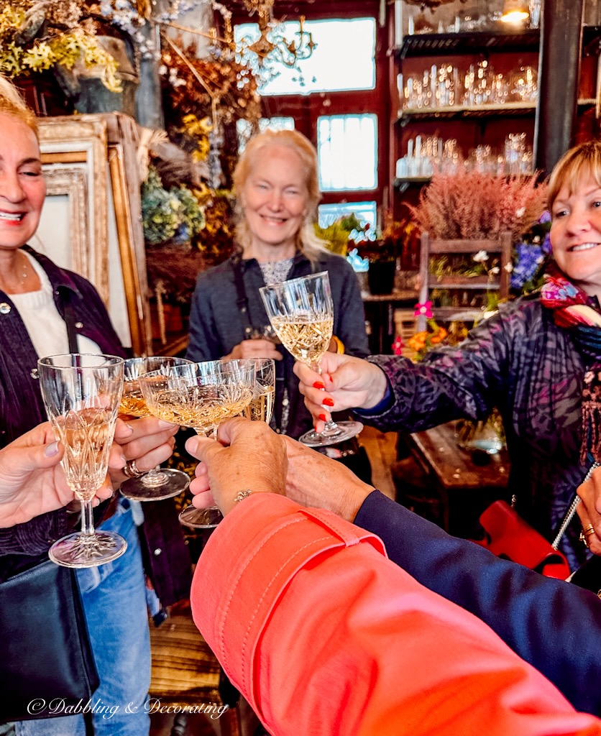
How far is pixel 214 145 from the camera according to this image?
14.0 feet

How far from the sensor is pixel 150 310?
3.50 metres

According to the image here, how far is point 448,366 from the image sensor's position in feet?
5.22

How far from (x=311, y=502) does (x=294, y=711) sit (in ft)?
1.48

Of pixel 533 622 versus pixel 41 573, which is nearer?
pixel 533 622

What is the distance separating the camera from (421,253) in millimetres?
2770

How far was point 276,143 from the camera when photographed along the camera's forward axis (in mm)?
2322

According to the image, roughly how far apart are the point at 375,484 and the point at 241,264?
193cm

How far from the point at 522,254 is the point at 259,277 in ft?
3.71

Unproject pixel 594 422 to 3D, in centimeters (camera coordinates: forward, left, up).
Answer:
(137, -69, -13)

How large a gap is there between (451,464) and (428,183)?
4.70 metres

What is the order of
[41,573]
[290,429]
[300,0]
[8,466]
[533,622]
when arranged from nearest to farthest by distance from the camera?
[533,622], [8,466], [41,573], [290,429], [300,0]

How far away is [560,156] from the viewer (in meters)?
3.28

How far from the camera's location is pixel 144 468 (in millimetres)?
1287

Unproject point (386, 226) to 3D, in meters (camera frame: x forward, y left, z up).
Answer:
(5.98, -0.88, 1.45)

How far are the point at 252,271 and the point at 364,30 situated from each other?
609cm

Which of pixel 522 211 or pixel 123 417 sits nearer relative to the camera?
pixel 123 417

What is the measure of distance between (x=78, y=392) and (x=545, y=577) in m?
0.73

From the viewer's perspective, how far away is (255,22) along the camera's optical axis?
6949 mm

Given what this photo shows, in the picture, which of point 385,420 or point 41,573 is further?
point 385,420

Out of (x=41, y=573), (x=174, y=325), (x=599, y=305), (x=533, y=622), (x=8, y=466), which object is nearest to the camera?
(x=533, y=622)

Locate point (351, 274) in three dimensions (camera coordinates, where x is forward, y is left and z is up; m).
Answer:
(2.37, -0.21, 0.38)

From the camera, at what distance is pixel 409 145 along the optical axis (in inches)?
255
